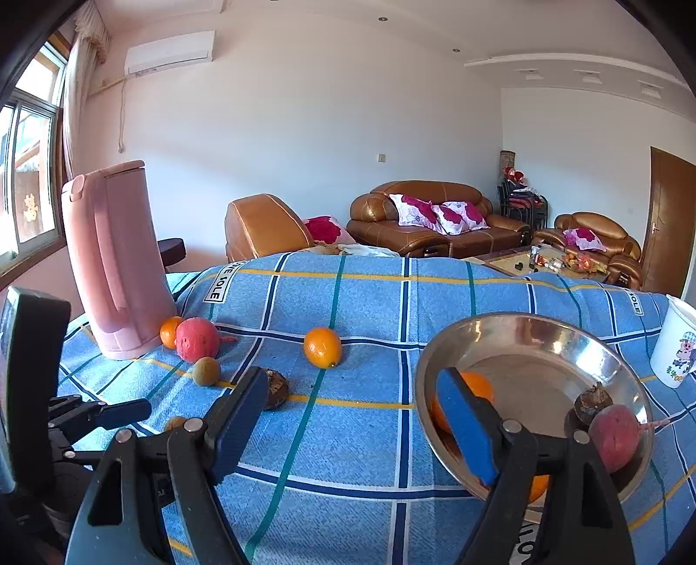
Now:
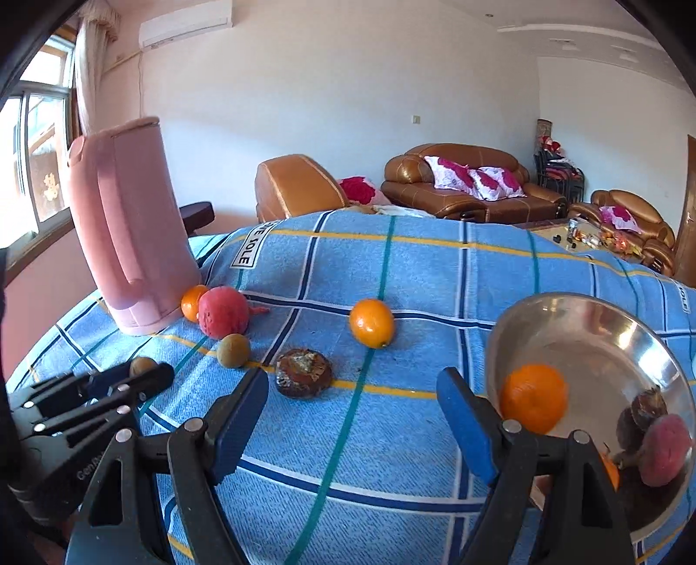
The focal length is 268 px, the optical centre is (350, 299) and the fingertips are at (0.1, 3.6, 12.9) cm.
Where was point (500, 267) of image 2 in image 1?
[438, 296]
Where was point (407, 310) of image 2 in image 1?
[355, 337]
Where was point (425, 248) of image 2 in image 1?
[370, 283]
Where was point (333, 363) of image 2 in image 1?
[290, 381]
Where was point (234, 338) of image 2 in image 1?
[207, 362]
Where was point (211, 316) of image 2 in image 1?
[187, 342]
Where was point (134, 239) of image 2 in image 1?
[121, 271]
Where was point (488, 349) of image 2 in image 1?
[419, 368]
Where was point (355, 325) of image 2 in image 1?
[308, 350]
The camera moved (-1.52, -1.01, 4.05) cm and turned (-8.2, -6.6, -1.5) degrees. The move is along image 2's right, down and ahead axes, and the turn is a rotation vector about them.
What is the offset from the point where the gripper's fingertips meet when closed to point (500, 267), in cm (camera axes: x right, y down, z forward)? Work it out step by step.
Match in image 1: (438, 296)
Lens distortion: too large to triangulate
Depth by eye: about 23.1 cm
Right of the camera: about 14.6 cm
Down from the camera: about -3.1 cm
Offset = (right, down, depth) - fingertips = (14.6, -3.1, 23.1) - (0.1, 3.6, 12.9) = (14.5, -6.7, 10.2) cm
Between the fingers? no
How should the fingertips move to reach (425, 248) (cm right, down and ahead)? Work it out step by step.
Match in image 1: (370, 283)
Lens distortion: too large to triangulate
Depth by eye: about 25.4 cm
Right of the camera: about 7.3 cm
Down from the camera: about -5.0 cm
Offset = (right, down, depth) - fingertips = (7.3, -5.0, 25.4) - (0.1, 3.6, 12.9) = (7.2, -8.6, 12.5) cm
Between the fingers? no
